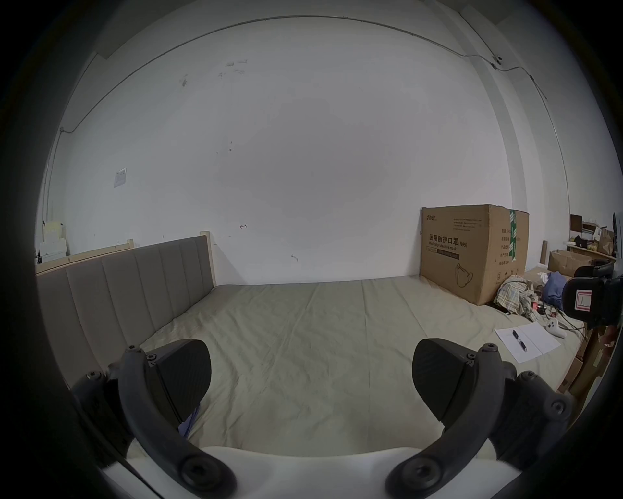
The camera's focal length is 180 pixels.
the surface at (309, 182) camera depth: 111.8 cm
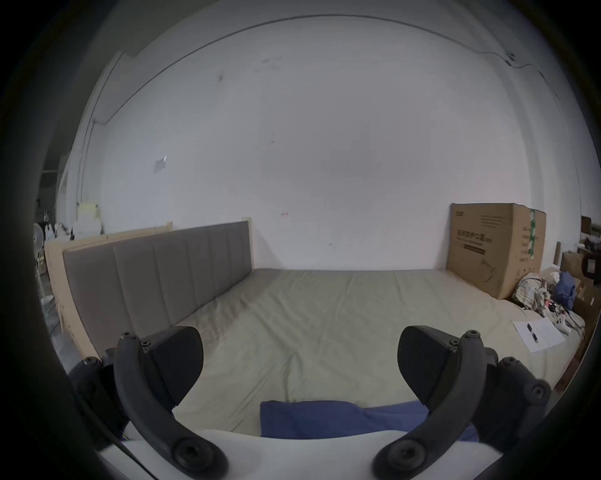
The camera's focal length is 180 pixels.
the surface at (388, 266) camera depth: 114.6 cm
